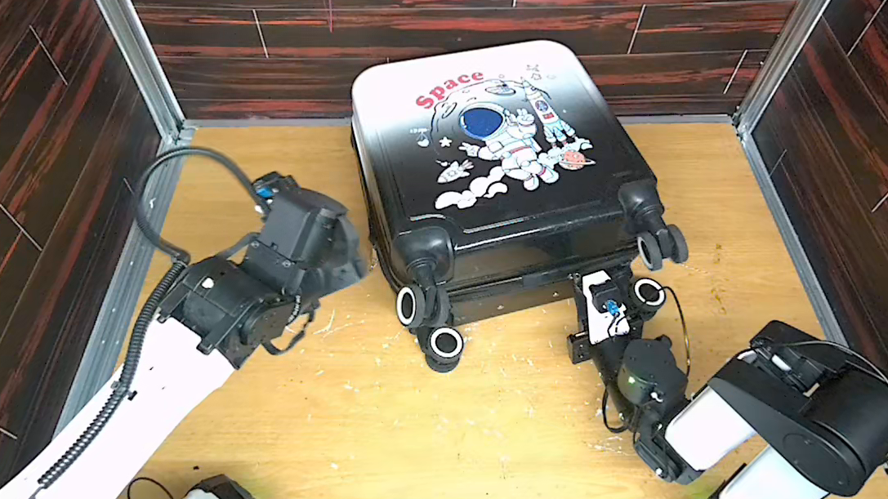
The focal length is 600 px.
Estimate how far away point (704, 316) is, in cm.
96.3
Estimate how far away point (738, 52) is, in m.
1.142
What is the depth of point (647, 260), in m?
0.821
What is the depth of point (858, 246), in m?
0.938
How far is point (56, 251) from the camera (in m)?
0.894
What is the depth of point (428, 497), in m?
0.800
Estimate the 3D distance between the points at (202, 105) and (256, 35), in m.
0.245
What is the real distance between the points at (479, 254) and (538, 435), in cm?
28.7
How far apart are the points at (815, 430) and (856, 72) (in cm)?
70.6
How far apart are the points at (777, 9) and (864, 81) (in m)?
0.207
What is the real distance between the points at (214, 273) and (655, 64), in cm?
95.4
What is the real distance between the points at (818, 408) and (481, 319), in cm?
52.7
